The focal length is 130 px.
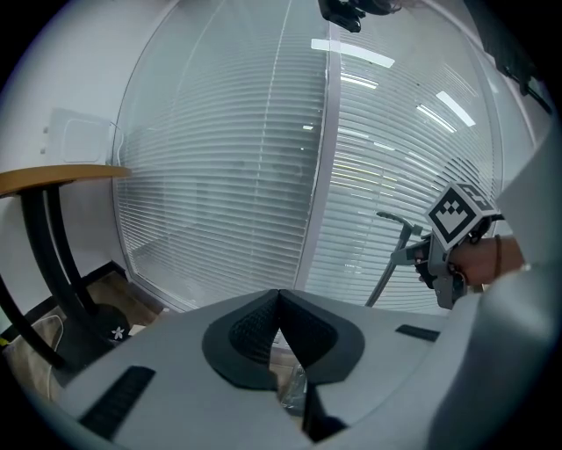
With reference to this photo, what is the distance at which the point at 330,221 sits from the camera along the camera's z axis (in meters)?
0.35

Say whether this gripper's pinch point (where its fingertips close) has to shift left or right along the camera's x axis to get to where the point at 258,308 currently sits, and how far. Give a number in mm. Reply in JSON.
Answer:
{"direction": "left", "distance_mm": 21}

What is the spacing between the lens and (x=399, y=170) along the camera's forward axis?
0.926 ft

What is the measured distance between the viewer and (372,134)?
27.4cm

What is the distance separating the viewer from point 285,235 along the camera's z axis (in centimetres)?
37.7

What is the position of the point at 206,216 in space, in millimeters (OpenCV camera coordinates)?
(-243, -27, 406)

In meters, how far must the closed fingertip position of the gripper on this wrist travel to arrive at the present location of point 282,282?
0.33

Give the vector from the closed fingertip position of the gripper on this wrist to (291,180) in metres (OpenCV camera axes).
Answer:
(0.020, -0.171, 0.231)

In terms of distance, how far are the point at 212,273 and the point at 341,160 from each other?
1.860ft

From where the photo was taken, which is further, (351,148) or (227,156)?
(227,156)

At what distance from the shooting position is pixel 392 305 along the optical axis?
38.1 cm

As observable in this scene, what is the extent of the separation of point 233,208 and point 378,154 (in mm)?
443

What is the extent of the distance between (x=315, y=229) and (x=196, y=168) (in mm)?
422

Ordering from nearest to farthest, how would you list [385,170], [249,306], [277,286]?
[249,306]
[385,170]
[277,286]

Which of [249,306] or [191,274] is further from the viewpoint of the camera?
[191,274]

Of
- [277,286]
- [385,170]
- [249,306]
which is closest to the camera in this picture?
[249,306]

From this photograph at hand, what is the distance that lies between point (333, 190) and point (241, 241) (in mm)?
305

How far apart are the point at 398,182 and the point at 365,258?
0.24 metres

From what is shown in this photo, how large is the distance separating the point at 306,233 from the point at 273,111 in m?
0.36

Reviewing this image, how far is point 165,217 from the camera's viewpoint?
1.440 ft

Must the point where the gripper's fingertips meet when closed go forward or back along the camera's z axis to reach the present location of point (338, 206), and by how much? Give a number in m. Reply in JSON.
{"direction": "forward", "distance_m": 0.224}

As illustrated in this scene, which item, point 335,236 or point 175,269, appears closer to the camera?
point 335,236

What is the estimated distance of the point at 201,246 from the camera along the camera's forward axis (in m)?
0.44

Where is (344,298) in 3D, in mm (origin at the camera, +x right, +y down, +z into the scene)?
(221, 254, 396)

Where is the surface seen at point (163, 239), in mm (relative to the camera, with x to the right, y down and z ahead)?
(-506, 64, 466)

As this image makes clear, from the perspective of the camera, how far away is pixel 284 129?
0.31 metres

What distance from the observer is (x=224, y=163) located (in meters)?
0.36
